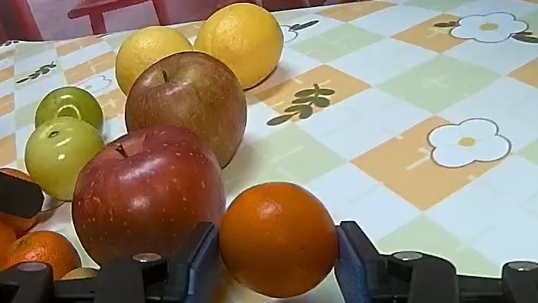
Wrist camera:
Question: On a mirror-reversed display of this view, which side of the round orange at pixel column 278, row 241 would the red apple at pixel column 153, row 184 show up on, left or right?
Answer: Right.

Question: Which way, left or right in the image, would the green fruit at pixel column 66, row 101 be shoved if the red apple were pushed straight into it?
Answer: Left.

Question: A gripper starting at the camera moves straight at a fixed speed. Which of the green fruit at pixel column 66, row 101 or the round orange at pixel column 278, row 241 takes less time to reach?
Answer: The round orange.

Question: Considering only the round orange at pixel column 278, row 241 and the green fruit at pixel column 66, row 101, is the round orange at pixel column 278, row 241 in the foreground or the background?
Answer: The foreground.

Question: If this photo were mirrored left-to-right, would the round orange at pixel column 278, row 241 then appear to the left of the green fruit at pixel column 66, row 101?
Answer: Yes.

